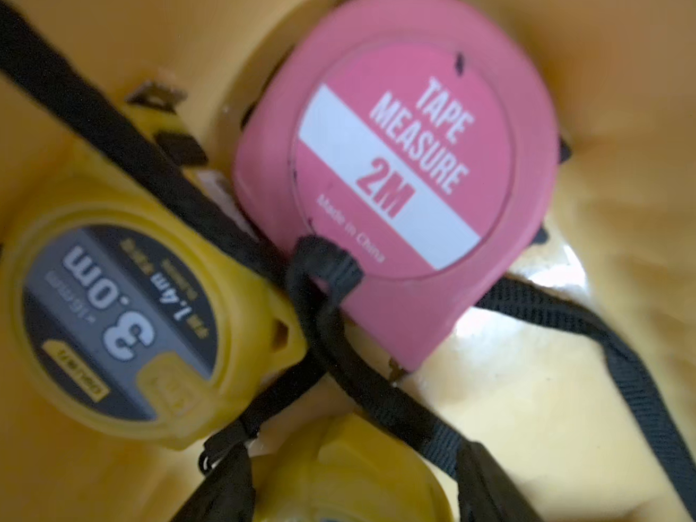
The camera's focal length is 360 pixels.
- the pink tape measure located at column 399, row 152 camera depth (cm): 6.6
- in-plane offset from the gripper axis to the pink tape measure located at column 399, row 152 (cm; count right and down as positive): 0.9, -7.6
